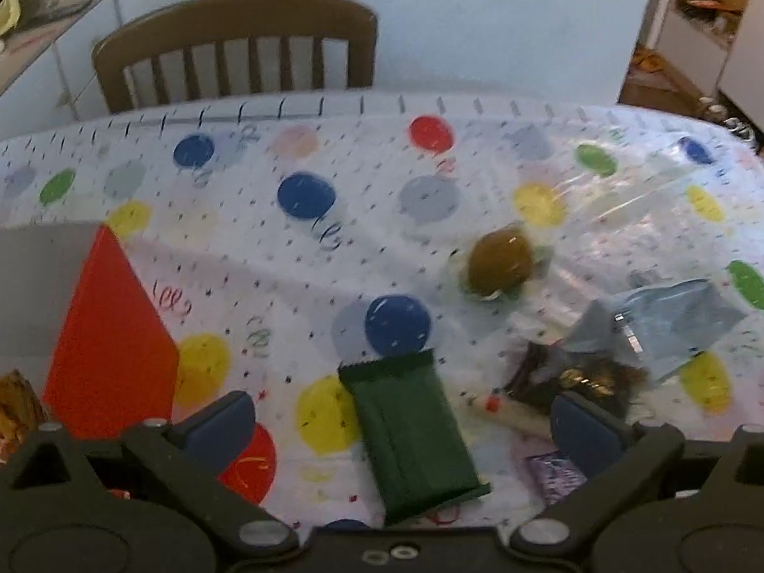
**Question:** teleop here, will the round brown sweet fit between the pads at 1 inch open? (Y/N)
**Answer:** N

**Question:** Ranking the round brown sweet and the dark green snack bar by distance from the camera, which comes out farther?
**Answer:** The round brown sweet

